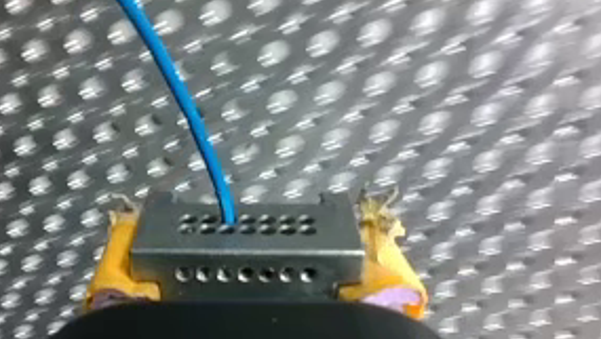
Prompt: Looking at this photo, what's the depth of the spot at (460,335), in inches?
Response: 12 in

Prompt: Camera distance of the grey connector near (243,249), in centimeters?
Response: 12 cm

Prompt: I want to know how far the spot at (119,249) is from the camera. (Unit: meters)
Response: 0.12 m

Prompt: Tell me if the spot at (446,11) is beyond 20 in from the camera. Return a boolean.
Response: false

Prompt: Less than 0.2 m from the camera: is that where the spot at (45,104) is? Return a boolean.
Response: false

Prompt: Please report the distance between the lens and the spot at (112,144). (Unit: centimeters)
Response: 28 cm

